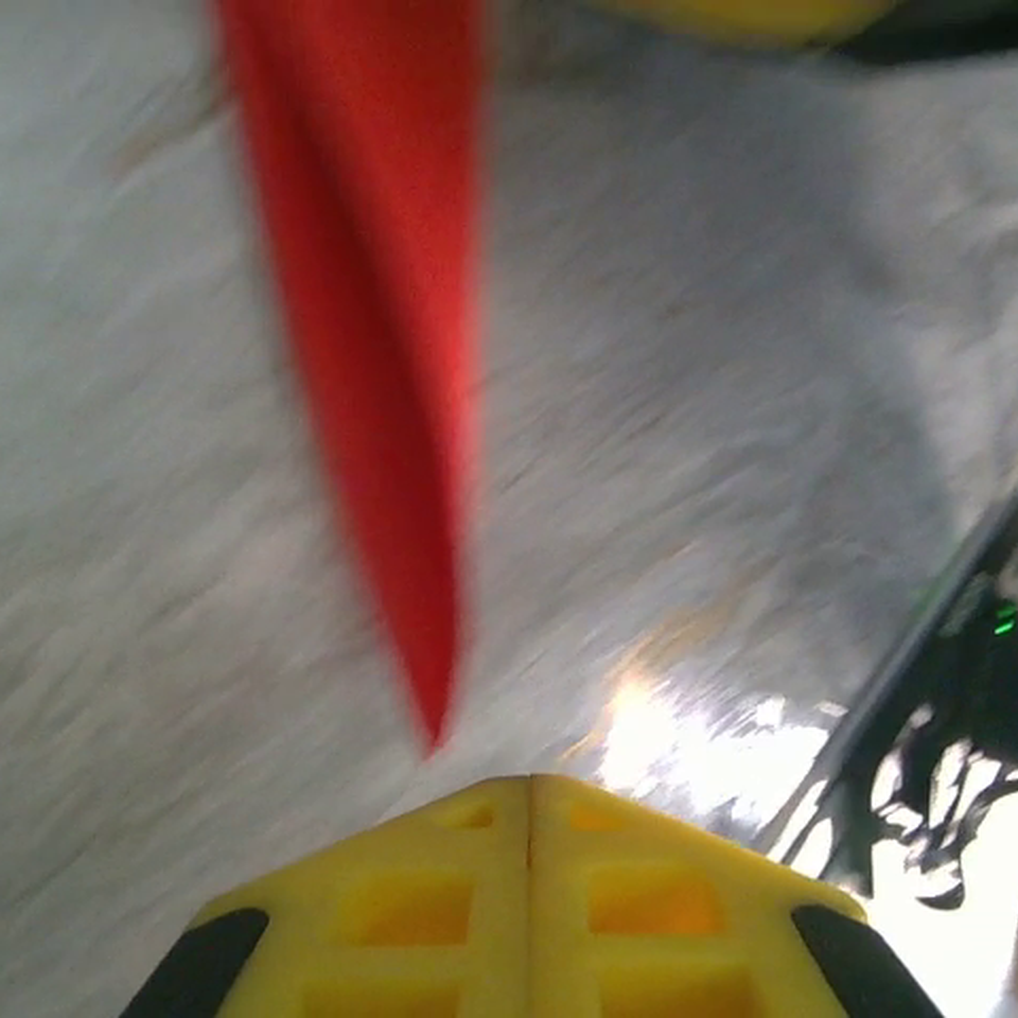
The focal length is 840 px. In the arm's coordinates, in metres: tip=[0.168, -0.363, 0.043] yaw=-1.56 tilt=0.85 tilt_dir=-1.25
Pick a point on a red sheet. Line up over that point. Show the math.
Red sheet: at (359, 90)
Going straight down, the gripper lands at: (352, 730)
Error right in the image ≈ 0.002 m
Error up in the image ≈ 0.081 m
Image right, in the arm's axes = (cos(yaw), sin(yaw)) = (cos(-1.56), sin(-1.56)) = (0.011, -1.000)
Image up, in the arm's axes = (-sin(yaw), cos(yaw)) = (1.000, 0.011)
Move = error right * image right + error up * image up = 0.002 * (0.011, -1.000) + 0.081 * (1.000, 0.011) = (0.081, -0.001) m
Target = tip + move = (0.168, -0.363) + (0.081, -0.001) = (0.249, -0.364) m
Distance to move = sqrt(0.081^2 + (-0.001)^2) = 0.081 m
Lined up to begin with (within 0.02 m)? 0.081 >= 0.02, so no
